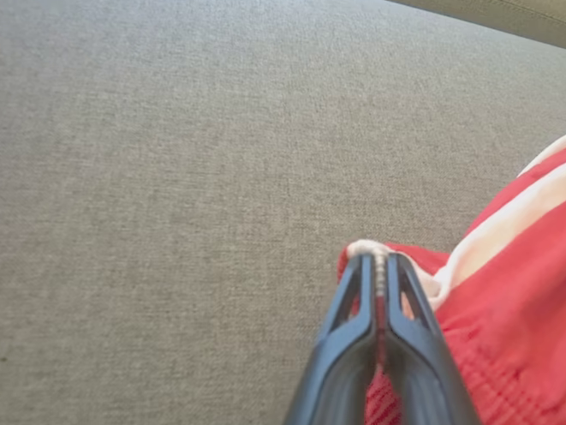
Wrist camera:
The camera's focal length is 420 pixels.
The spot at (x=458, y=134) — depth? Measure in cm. 20.6 cm
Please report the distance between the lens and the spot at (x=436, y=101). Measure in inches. 8.7 in
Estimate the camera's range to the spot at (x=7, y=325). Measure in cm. 13.2 cm
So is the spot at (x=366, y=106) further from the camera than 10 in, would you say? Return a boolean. false
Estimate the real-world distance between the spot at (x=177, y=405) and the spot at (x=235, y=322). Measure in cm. 2.7 cm
